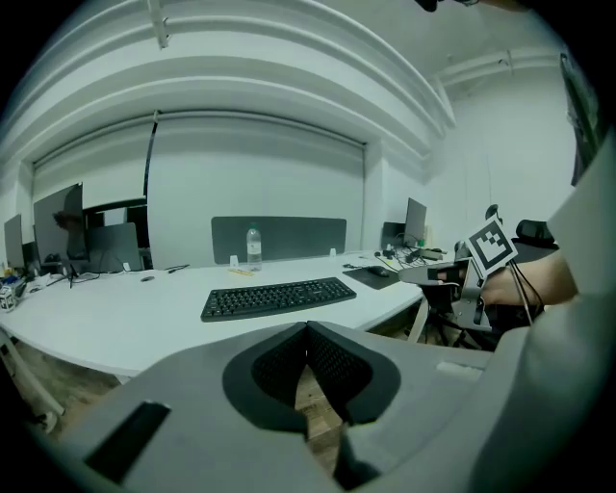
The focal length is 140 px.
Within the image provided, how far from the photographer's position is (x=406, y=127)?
1.057m

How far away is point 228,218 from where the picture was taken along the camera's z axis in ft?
2.120

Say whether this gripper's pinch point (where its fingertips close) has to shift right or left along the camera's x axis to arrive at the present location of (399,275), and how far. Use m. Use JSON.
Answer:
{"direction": "right", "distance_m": 0.158}

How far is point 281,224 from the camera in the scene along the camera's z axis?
30.46 inches

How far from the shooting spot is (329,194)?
3.881ft

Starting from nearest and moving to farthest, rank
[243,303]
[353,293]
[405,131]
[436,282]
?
1. [436,282]
2. [243,303]
3. [353,293]
4. [405,131]

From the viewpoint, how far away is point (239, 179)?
34.33 inches

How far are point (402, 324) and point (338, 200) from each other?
1419 mm

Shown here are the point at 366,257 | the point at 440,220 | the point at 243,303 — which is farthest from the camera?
the point at 440,220

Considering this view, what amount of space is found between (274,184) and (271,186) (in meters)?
0.026

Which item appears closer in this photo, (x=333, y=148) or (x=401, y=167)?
(x=333, y=148)

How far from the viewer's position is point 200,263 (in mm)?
848

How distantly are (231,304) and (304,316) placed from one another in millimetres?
197

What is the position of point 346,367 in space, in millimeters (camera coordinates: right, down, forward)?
(20, 62, 61)

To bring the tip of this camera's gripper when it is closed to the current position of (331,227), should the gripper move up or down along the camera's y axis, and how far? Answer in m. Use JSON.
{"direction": "up", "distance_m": 0.178}

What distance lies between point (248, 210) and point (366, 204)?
1055 mm

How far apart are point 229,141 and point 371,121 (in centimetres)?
119.5

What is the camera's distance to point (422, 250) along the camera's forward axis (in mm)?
1175

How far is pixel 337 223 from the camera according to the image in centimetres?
93.1

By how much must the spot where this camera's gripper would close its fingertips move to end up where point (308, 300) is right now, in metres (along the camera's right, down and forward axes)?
(-0.007, 0.097, 0.282)

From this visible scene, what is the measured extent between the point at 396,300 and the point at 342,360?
45.0 cm

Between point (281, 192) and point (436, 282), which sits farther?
point (281, 192)

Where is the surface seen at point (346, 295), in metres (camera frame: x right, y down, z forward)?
(0.121, 0.149, 0.432)

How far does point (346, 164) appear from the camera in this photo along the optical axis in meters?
1.201

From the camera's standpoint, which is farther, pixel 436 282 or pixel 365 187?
pixel 365 187

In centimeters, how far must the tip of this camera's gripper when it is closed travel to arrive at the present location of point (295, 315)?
27.4

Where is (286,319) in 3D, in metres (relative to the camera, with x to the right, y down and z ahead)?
(-0.053, 0.178, 0.335)
